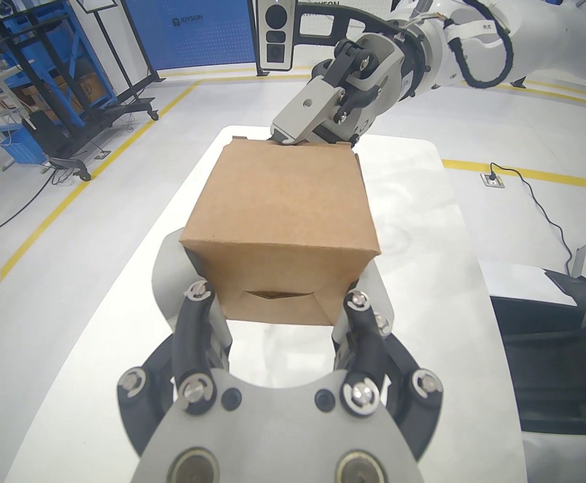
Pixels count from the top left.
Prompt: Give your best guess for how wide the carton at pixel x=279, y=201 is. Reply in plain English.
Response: roughly 7.9 cm

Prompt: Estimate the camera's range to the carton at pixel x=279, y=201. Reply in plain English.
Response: Its depth is about 9.9 cm.

